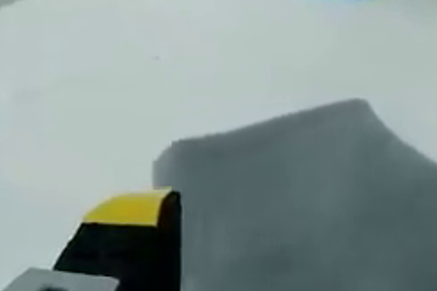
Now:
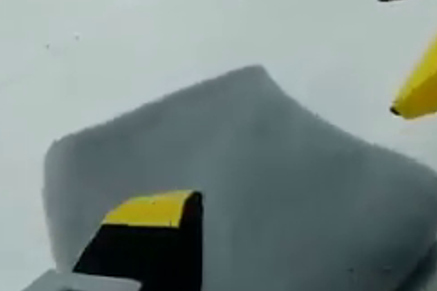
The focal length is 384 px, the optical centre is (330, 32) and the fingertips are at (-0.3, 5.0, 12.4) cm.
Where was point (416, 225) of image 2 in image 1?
out of view
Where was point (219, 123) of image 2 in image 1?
[330, 147]
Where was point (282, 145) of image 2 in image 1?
[380, 172]
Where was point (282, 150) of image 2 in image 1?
[379, 176]
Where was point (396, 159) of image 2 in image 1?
out of view
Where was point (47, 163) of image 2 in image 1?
[158, 167]
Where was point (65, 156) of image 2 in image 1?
[180, 163]
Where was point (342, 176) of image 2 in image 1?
[435, 201]
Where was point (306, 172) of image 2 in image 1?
[405, 195]
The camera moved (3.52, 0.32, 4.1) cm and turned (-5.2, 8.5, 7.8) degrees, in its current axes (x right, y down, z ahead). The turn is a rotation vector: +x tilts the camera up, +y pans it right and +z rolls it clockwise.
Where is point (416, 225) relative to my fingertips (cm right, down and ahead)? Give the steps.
Match in image 1: out of view, so can't triangulate
Estimated depth ≈ 15.0 cm
Right of the camera ≈ 3.8 cm
Down from the camera ≈ 8.5 cm
Offset = (right, down, depth) - fingertips = (3.8, 8.5, 15.0) - (-0.3, 5.0, 12.4) = (4.1, 3.5, 2.6) cm
Between the fingers? no
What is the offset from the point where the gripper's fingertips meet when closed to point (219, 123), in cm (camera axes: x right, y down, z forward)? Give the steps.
Match in image 1: (330, 147)
Lens distortion: too large to triangulate
Estimated depth ≈ 21.4 cm
Right of the camera ≈ -6.5 cm
Down from the camera ≈ 5.4 cm
Offset = (right, down, depth) - fingertips = (-6.5, 5.4, 21.4) - (-0.3, 5.0, 12.4) = (-6.2, 0.4, 9.0) cm
Between the fingers? no
